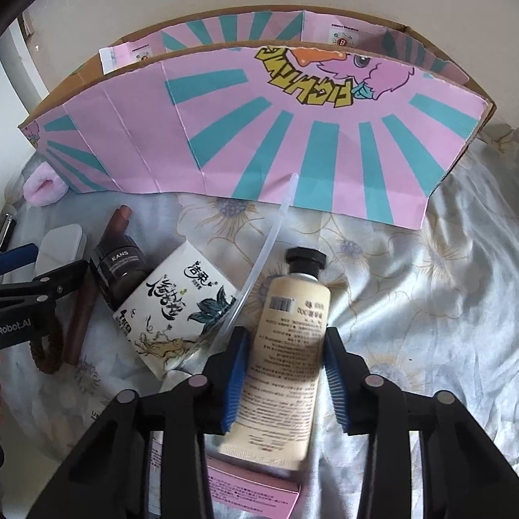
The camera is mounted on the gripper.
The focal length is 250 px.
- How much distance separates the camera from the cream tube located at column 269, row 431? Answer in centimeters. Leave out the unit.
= 9.0
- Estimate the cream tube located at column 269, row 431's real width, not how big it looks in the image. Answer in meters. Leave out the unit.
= 0.031
